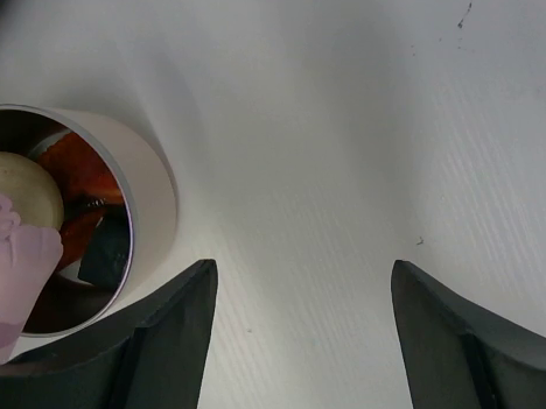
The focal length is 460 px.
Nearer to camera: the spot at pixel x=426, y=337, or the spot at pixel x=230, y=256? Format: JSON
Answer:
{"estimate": "spot at pixel x=426, y=337"}
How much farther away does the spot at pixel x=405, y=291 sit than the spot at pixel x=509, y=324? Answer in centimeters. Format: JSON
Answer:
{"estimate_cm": 4.2}
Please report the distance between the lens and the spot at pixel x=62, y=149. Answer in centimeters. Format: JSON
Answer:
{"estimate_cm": 26.3}
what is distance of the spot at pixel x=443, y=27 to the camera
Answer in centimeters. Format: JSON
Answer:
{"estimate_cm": 23.9}
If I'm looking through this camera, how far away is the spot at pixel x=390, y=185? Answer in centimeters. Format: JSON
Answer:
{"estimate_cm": 25.7}
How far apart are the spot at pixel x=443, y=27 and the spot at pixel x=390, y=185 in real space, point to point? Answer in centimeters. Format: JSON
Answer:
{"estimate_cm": 9.0}
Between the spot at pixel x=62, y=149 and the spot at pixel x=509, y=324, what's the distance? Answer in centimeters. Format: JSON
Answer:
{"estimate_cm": 24.6}
